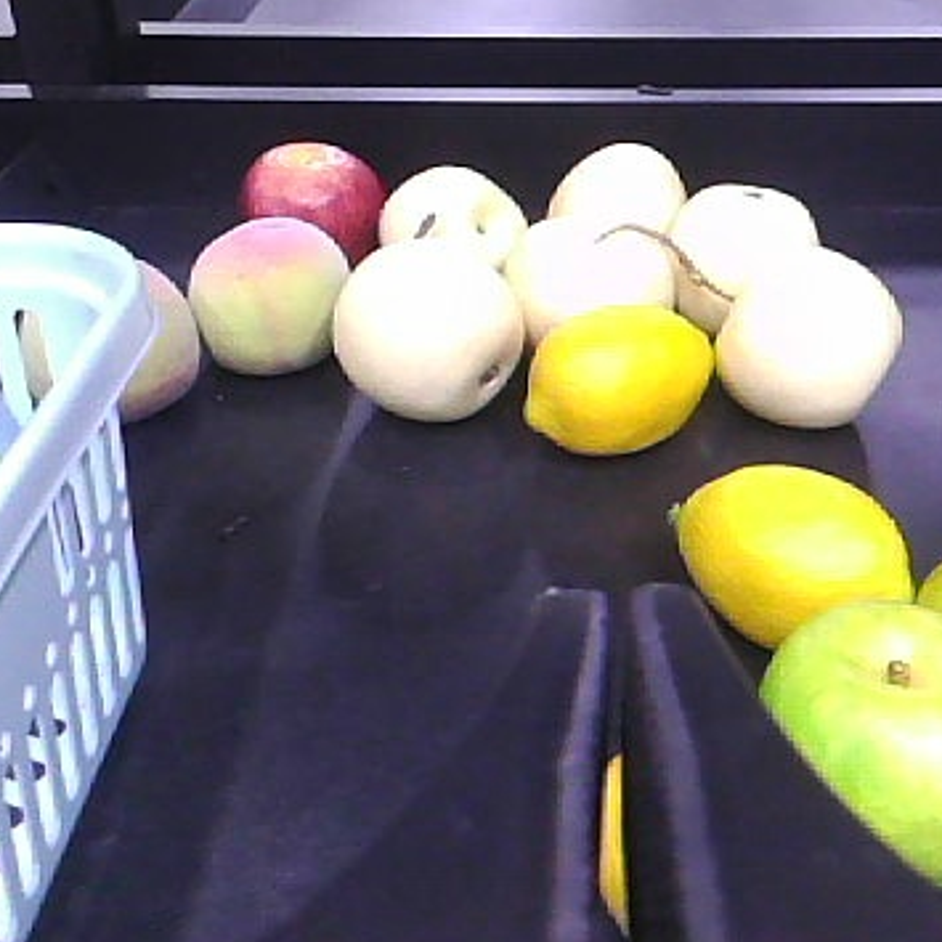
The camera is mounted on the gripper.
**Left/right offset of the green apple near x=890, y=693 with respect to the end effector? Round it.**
8 centimeters to the right.

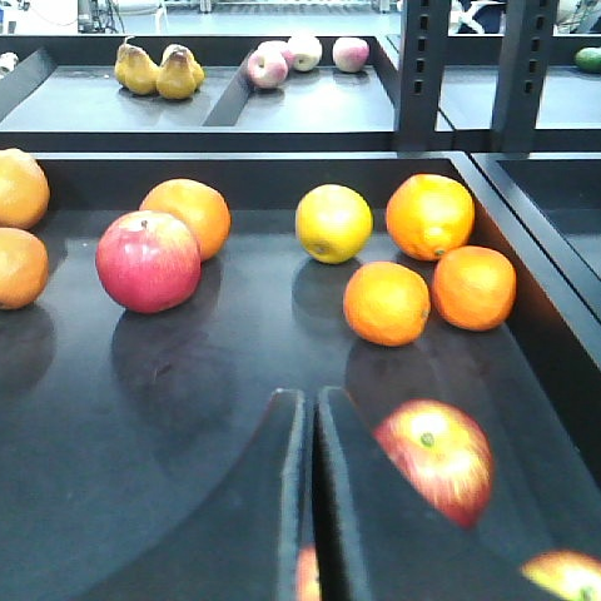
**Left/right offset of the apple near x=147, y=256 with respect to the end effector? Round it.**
13 centimeters to the left.

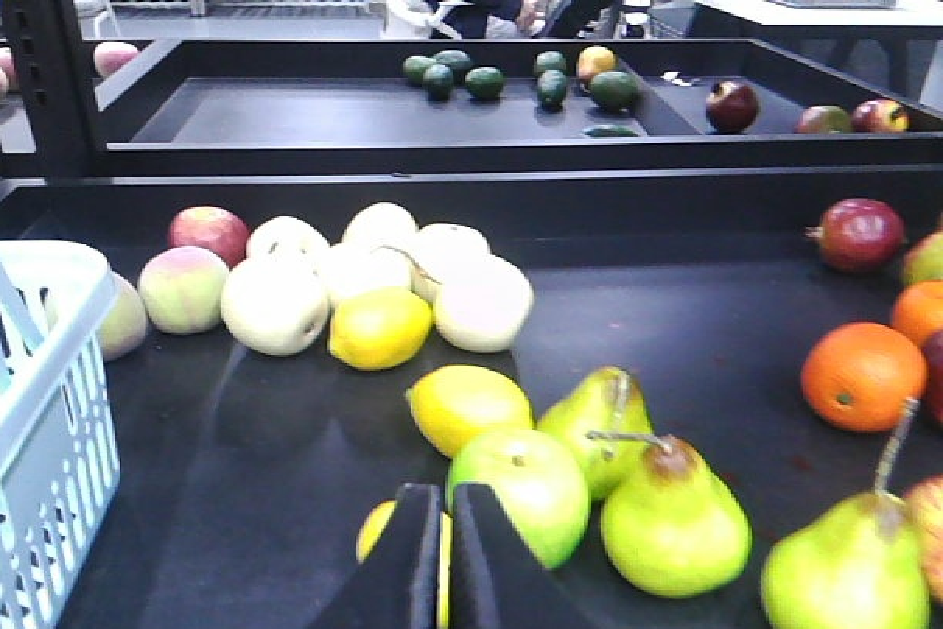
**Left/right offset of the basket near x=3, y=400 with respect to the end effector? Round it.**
18 centimeters to the left.

